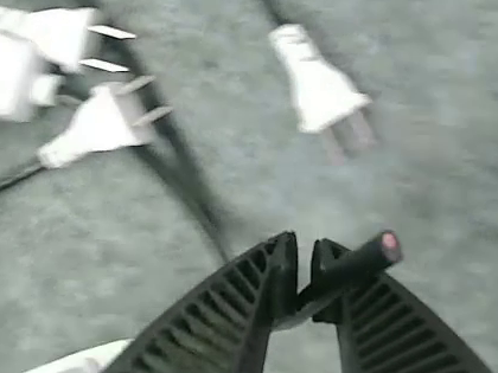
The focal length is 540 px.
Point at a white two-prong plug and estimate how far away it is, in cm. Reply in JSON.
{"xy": [64, 34], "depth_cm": 19.6}
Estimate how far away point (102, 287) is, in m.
0.198
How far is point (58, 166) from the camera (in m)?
0.203
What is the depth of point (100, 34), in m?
0.210
